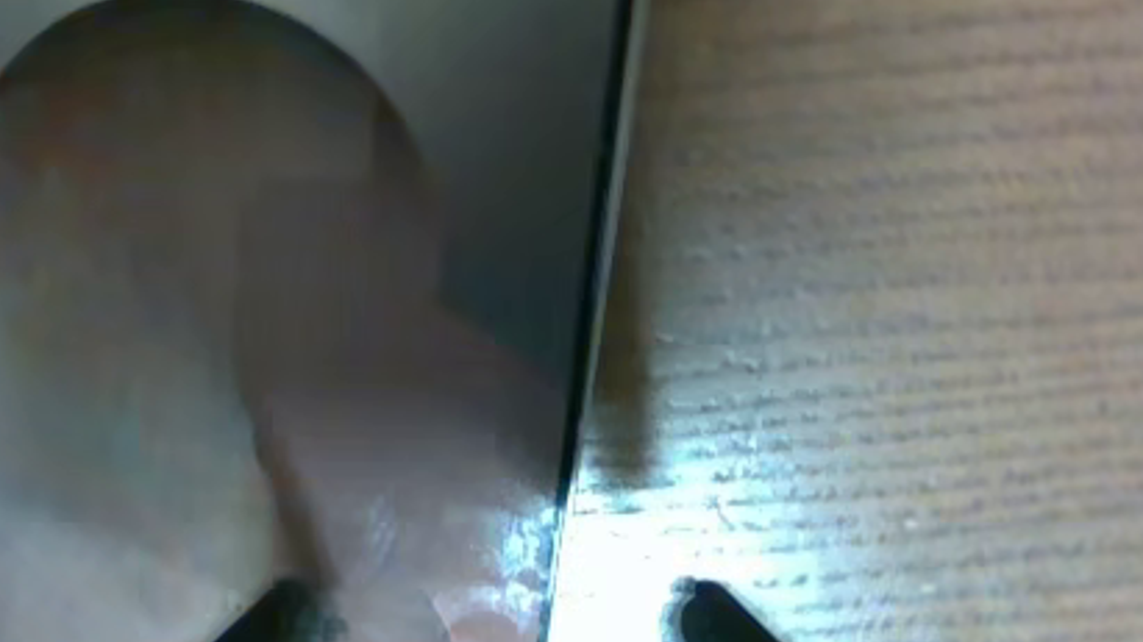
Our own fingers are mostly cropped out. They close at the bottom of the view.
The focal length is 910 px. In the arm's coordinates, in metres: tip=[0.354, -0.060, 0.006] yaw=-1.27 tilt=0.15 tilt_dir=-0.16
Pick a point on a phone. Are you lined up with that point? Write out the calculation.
Phone: at (207, 51)
Spot straight below the gripper: (485, 544)
Offset right in the image ≈ -0.028 m
Offset up in the image ≈ 0.058 m
Image right, in the arm's axes = (cos(yaw), sin(yaw)) = (cos(-1.27), sin(-1.27)) = (0.296, -0.955)
Image up, in the arm's axes = (-sin(yaw), cos(yaw)) = (0.955, 0.296)
Move = offset right · image right + offset up · image up = -0.028 · (0.296, -0.955) + 0.058 · (0.955, 0.296) = (0.047, 0.044) m
New position = tip + move = (0.354, -0.060) + (0.047, 0.044) = (0.401, -0.016) m
Distance to move = √(0.047² + 0.044²) = 0.064 m
Lined up (within 0.02 m)? 0.064 ≥ 0.02, so no
